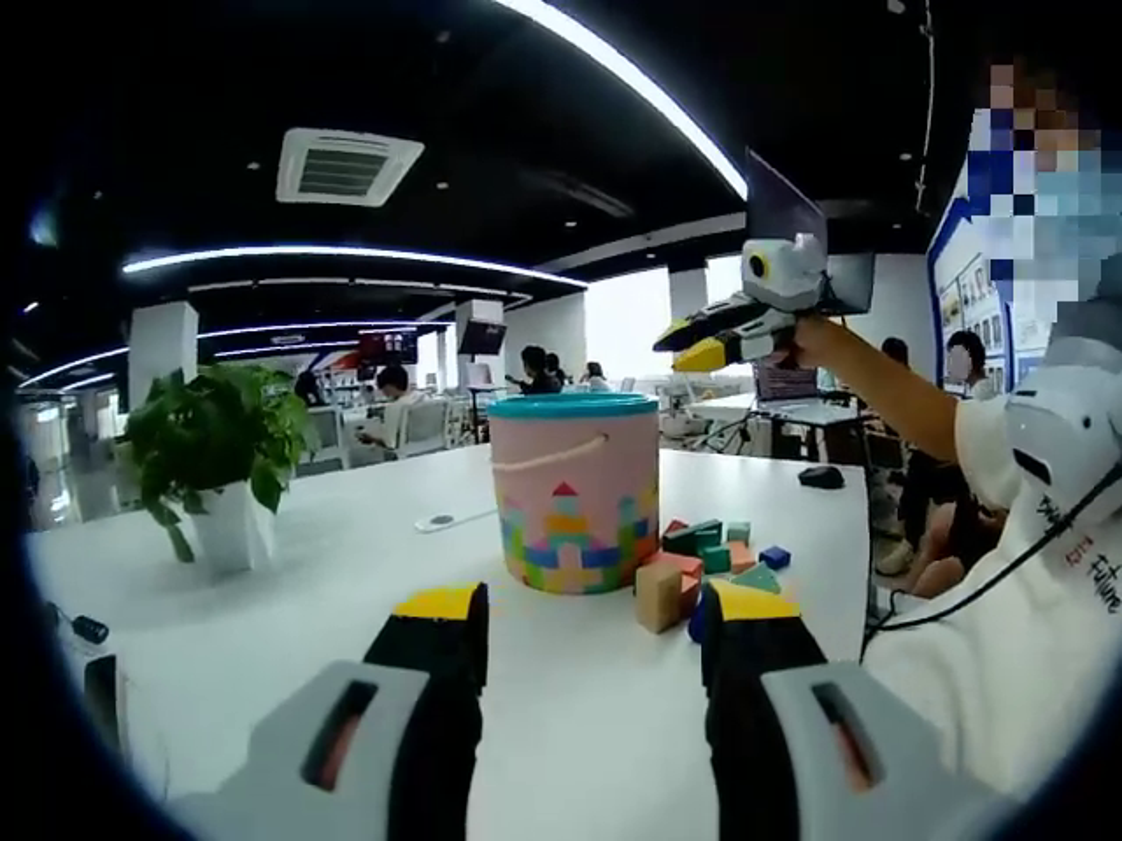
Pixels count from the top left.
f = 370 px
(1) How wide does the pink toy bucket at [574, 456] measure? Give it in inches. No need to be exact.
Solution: 7in
